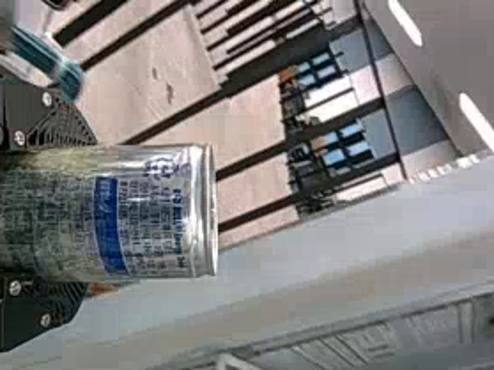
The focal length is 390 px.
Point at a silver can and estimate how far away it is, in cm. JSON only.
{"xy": [84, 215], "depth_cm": 13.6}
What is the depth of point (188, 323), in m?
0.260
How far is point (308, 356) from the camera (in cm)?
35.5
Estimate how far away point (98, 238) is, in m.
0.137
